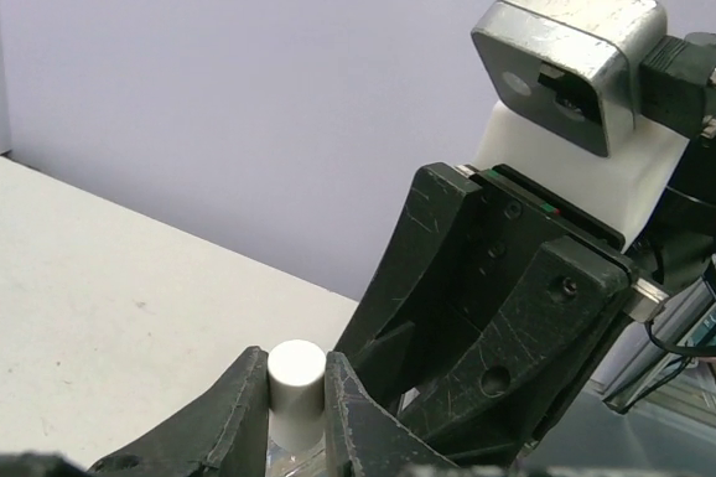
**Tell me the gap between the fingertips and the white cap @ column 294, row 357.**
13 millimetres

